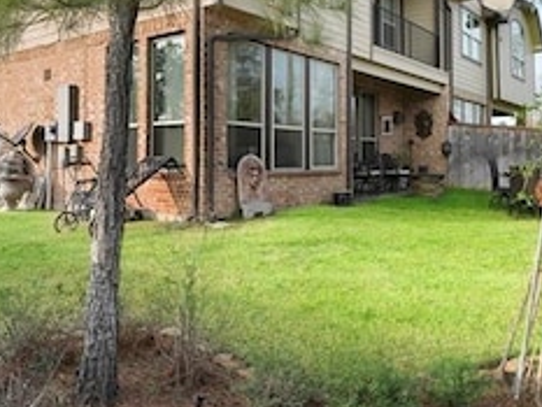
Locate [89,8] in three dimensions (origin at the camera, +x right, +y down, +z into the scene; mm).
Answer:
(-854, -965, 3010)

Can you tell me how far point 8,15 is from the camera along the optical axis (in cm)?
301

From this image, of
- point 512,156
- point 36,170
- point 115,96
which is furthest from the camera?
point 512,156

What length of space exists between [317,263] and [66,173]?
609 centimetres

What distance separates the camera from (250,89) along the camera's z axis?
9842 millimetres

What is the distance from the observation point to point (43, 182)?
1153cm

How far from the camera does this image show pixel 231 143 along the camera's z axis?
9.64 m

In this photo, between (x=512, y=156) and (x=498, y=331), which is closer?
(x=498, y=331)

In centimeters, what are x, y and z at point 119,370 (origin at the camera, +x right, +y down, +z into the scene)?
(-85, 96, 394)

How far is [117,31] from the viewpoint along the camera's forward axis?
11.0ft

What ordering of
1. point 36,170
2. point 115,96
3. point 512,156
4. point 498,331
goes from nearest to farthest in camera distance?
point 115,96, point 498,331, point 36,170, point 512,156

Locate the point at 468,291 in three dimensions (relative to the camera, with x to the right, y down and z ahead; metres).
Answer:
(1.86, 0.79, 5.54)

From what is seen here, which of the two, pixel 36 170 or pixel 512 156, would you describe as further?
pixel 512 156

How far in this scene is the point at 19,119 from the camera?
12284mm

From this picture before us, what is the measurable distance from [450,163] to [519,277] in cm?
980

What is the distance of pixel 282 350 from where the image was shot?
13.4 feet

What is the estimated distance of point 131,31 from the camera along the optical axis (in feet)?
11.2

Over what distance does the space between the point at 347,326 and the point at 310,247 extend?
9.45 feet

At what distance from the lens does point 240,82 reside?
965 cm

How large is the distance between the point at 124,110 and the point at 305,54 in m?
7.70

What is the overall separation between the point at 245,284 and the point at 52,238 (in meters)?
3.47

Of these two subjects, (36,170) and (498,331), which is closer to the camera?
(498,331)

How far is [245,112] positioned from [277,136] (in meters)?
0.89
